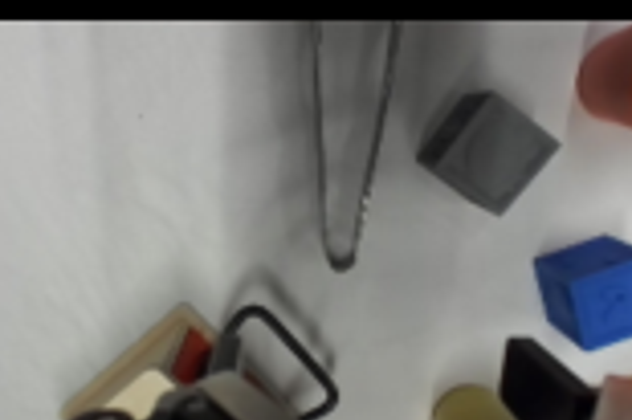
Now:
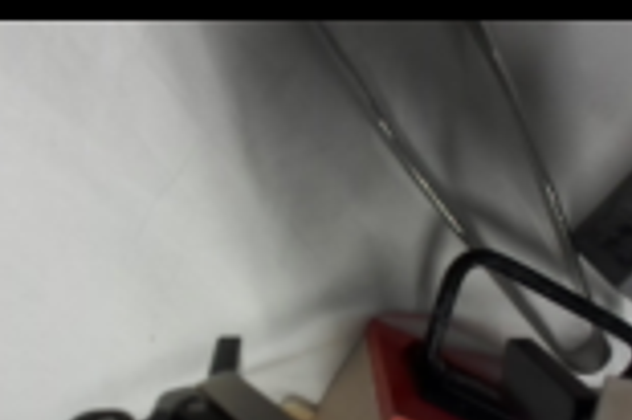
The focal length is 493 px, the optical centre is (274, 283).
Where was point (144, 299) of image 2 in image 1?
[149, 80]
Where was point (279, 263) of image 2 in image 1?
[264, 85]
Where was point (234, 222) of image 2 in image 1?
[244, 41]
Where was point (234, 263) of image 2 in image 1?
[231, 74]
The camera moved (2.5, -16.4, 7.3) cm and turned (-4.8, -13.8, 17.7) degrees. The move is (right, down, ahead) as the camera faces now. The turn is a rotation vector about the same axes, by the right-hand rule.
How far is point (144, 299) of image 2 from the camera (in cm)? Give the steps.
In image 1: (149, 80)
Lens distortion: small
With the camera's turn undone = (149, 80) rotated by (4.8, 13.8, -17.7) degrees = (206, 71)
Disparity in y = 71 - 299 = -228 px
Pixels from centre = 71 - 283 = -212 px
Depth = (focal length * move down - pixels from centre * move ahead) / disparity = (493 * (-16.4) - (-212) * 7.3) / (-228) = (-8085.2 - (-1547.6)) / (-228) = -6537.6 / (-228) = 28.7 cm
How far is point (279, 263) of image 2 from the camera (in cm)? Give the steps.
In image 1: (264, 85)
Lens distortion: small
With the camera's turn undone = (264, 85) rotated by (4.8, 13.8, -17.7) degrees = (314, 28)
Disparity in y = 28 - 263 = -235 px
Pixels from centre = 28 - 283 = -255 px
Depth = (focal length * move down - pixels from centre * move ahead) / disparity = (493 * (-16.4) - (-255) * 7.3) / (-235) = (-8085.2 - (-1861.5)) / (-235) = -6223.7 / (-235) = 26.5 cm
